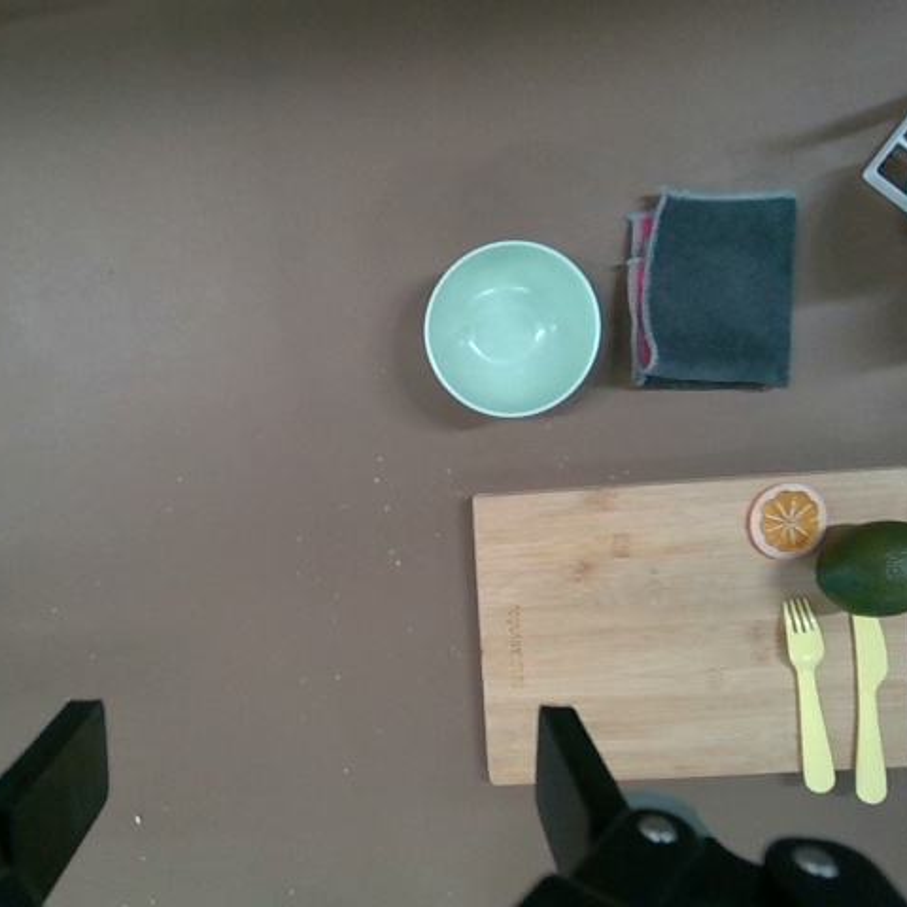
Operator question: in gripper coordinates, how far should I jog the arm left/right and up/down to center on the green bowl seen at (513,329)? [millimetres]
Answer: right: 115mm / up: 109mm
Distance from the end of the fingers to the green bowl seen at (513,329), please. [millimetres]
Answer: 424mm
